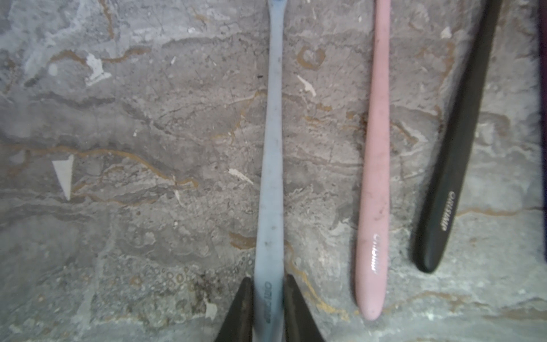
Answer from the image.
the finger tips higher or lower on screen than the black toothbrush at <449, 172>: lower
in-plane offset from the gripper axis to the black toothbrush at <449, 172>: right by 3.6 in, then up by 1.8 in
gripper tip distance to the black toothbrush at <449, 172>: 4.1 in
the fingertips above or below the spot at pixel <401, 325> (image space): above
